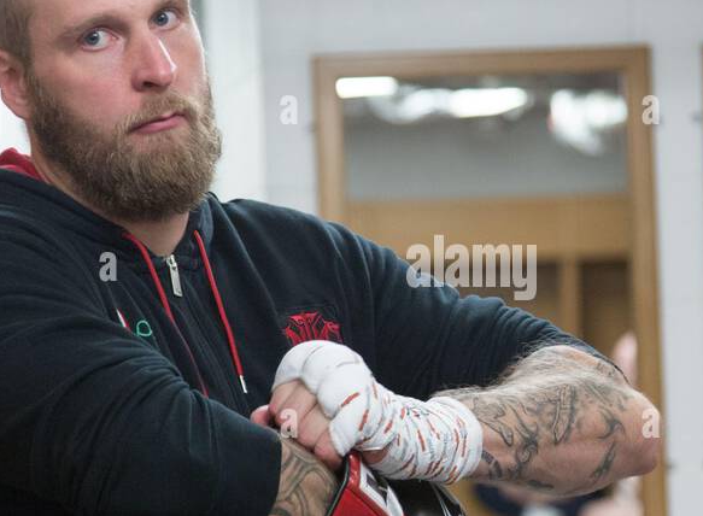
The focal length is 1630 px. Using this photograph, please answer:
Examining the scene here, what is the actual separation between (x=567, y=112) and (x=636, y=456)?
7217 mm

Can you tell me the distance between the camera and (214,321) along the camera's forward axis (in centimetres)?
164

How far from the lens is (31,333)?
1.41m

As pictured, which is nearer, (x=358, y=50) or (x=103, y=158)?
(x=103, y=158)

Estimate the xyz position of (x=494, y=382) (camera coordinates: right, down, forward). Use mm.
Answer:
(153, 133, 1738)

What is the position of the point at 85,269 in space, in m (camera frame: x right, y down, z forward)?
(-0.25, 0.01, 1.55)

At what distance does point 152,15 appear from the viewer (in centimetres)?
165

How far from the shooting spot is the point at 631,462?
163 centimetres

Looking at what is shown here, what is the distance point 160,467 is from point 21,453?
5.4 inches

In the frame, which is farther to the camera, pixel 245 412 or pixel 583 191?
pixel 583 191

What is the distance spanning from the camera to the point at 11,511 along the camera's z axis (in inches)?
59.1

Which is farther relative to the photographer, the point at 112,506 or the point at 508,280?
the point at 508,280

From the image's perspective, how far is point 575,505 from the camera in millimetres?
7362

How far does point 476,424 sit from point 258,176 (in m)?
2.94

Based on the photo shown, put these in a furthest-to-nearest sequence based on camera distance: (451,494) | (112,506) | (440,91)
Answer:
(440,91)
(451,494)
(112,506)

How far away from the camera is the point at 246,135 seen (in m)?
4.49

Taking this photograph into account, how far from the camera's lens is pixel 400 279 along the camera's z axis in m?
1.79

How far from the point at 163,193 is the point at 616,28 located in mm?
3146

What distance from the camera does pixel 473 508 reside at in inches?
335

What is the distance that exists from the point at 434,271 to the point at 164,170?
3377 millimetres

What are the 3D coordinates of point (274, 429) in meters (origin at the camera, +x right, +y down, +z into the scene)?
(-0.07, 0.15, 1.47)

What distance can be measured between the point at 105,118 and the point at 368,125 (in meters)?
7.20

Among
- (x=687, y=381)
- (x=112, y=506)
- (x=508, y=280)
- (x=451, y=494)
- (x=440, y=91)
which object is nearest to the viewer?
(x=112, y=506)
